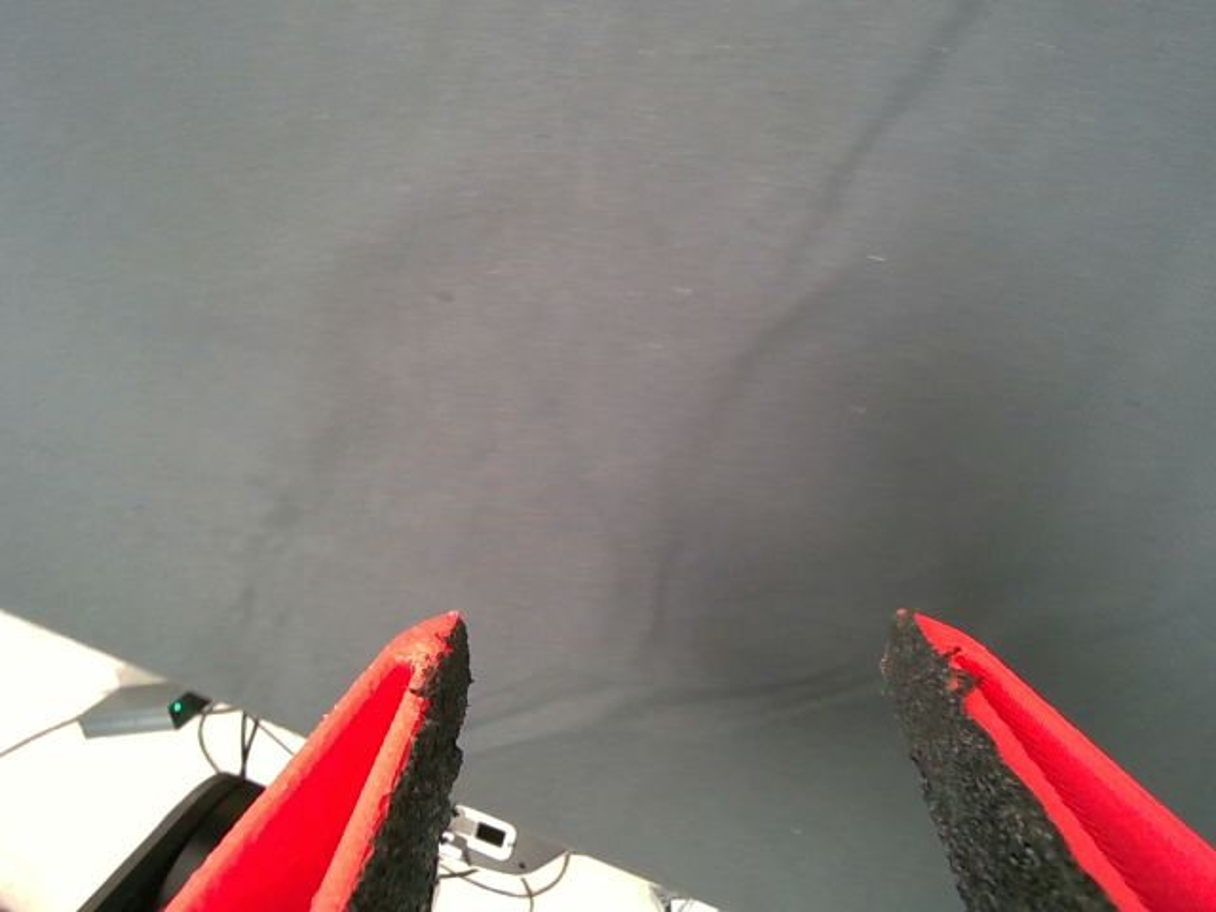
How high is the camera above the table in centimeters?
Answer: 18.2
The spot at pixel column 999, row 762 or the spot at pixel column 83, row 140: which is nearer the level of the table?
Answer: spot at pixel column 83, row 140
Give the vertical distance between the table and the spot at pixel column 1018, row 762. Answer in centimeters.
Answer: 11.5
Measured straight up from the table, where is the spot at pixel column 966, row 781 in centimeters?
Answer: 11.0
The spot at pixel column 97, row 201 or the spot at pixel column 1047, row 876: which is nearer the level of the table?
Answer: spot at pixel column 97, row 201
